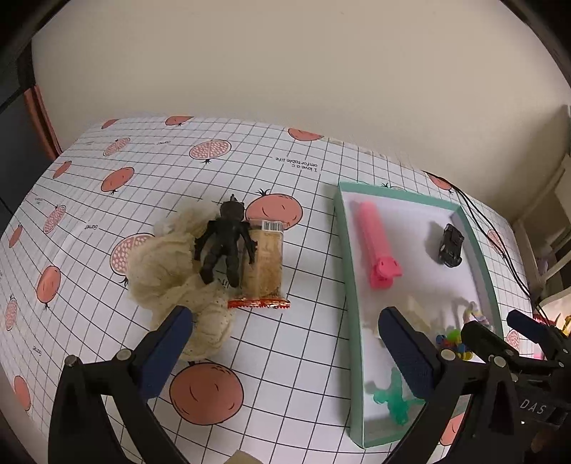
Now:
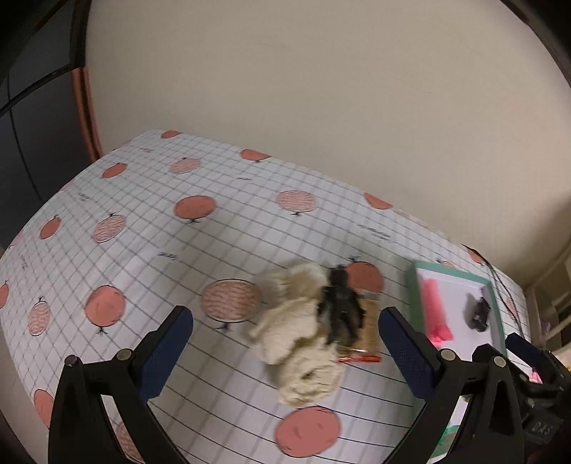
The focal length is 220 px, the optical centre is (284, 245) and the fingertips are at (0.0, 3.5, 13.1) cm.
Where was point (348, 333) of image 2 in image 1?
[237, 271]
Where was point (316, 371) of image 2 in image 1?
[197, 317]
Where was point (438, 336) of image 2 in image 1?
[380, 270]
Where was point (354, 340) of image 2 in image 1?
[245, 278]
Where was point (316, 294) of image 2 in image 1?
[198, 230]
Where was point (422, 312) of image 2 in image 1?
[353, 242]
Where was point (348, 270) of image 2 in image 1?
[255, 204]
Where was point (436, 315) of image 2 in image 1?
[376, 245]
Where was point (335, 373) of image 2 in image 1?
[223, 320]
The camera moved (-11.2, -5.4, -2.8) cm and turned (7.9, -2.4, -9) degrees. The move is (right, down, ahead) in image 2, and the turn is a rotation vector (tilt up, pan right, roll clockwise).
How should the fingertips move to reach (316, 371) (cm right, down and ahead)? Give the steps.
Same point in image 1: (197, 317)
Lens distortion: too large to triangulate
Depth by eye ~ 19.9 cm
Right of the camera ~ 3.3 cm
Down from the camera ~ 13.0 cm
From the fingertips = (right, down, depth) - fingertips = (3.3, 13.0, 19.9) - (0.0, 3.5, 13.1) = (3.3, 9.5, 6.8) cm
Would closing now pinch that exact spot? no
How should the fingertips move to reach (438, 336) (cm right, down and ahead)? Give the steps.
Same point in image 1: (380, 270)
Lens distortion: too large to triangulate
Depth by eye ~ 22.5 cm
Right of the camera ~ 20.8 cm
Down from the camera ~ 12.2 cm
From the fingertips = (right, down, depth) - fingertips = (20.8, 12.2, 22.5) - (0.0, 3.5, 13.1) = (20.8, 8.7, 9.4) cm
Would closing now pinch that exact spot? no
